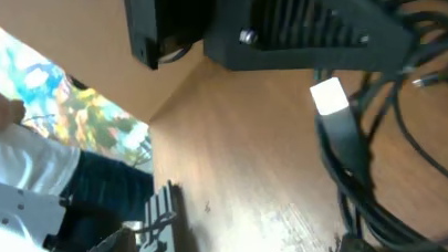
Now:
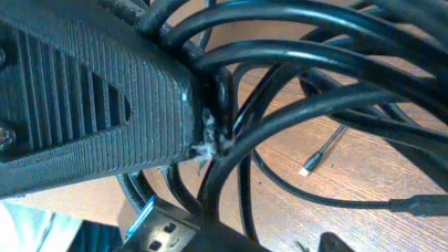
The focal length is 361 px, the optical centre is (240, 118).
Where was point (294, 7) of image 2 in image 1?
moved
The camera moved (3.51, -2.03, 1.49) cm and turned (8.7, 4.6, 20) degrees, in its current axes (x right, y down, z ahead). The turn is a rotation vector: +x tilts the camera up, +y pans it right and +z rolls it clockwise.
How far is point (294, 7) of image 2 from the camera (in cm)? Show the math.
In image 1: it moved, so can't triangulate
Depth ≈ 6.9 cm
